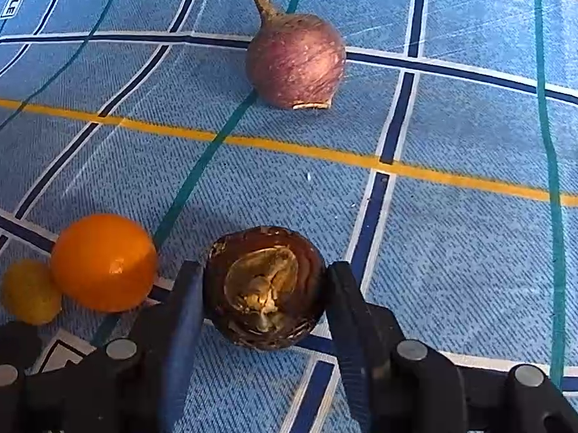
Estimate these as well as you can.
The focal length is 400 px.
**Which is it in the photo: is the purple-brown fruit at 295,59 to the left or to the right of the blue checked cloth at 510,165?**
left

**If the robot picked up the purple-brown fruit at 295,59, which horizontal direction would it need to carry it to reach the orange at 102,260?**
left

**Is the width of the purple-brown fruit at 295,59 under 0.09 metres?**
yep

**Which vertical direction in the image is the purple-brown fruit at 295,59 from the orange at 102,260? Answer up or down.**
up

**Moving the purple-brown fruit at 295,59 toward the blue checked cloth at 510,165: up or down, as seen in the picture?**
down

